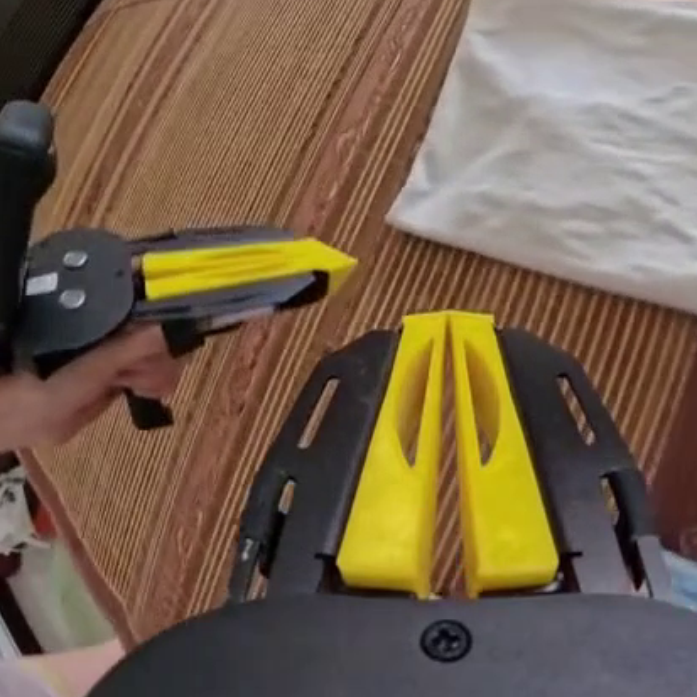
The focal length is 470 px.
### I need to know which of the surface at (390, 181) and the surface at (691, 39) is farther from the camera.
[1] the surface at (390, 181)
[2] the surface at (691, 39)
1

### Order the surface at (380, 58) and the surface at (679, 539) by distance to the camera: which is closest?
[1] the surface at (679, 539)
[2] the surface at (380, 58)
1

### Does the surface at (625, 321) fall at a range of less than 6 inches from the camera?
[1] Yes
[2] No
2

